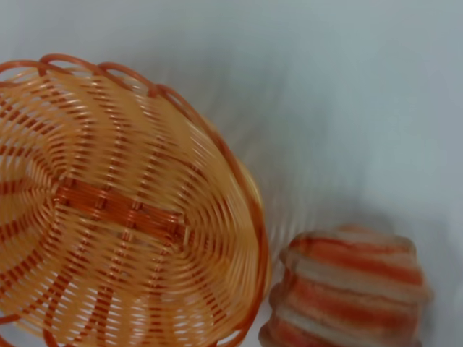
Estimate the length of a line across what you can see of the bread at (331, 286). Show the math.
Real size ≈ 6.1 cm
Edges: (275, 286), (428, 286)
Apparent size = 428 - 275 = 153 px
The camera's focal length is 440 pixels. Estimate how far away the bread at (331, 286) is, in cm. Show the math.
Depth = focal length × real size / apparent size = 440 × 6.1 / 153 = 17.5 cm
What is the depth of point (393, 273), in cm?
16.8
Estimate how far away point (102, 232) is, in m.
0.230
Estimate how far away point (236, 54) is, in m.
0.219
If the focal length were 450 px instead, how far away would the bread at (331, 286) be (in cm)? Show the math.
Depth = focal length × real size / apparent size = 450 × 6.1 / 153 = 17.9 cm
